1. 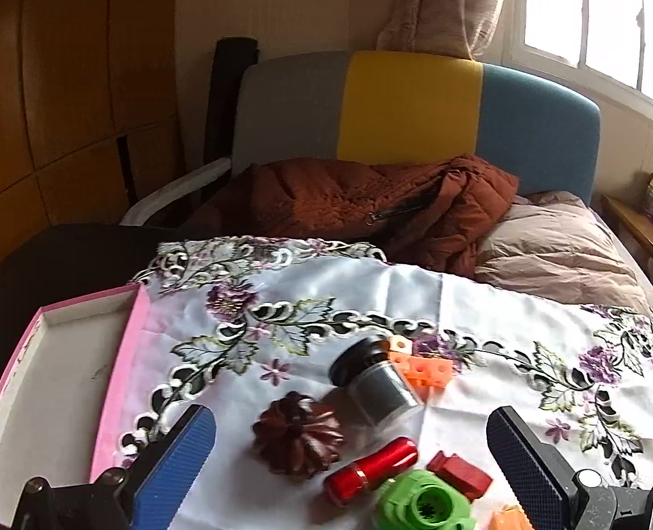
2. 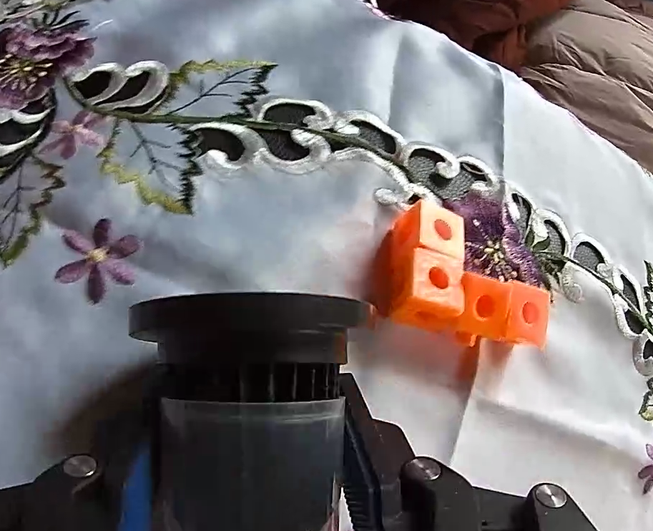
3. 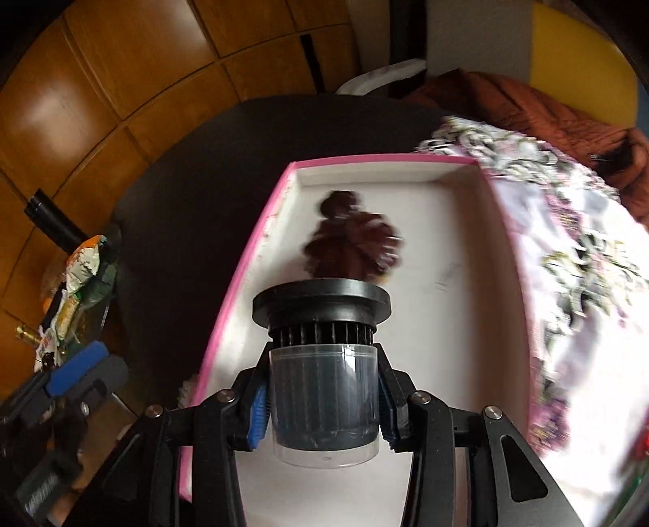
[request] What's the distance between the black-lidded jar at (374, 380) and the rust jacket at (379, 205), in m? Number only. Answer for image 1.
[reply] 0.465
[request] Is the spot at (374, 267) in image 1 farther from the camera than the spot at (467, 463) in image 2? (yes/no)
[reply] yes
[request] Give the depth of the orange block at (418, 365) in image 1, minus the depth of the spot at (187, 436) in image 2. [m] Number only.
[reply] 0.179
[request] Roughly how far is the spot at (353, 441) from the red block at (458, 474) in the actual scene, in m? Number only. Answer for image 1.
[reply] 0.085
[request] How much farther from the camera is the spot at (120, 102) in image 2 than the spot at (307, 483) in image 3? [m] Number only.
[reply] 0.045
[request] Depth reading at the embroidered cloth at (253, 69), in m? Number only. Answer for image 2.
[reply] 0.183
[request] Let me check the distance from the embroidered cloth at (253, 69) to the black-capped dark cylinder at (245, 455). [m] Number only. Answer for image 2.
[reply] 0.164
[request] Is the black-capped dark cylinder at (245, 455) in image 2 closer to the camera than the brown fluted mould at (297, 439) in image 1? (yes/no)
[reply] yes
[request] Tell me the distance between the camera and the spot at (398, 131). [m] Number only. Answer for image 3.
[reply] 0.276
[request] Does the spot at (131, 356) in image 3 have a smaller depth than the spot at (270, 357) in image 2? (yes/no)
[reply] no
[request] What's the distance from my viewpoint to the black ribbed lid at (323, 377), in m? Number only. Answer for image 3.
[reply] 0.076
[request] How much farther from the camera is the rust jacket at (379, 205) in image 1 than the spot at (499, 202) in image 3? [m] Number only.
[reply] 0.485
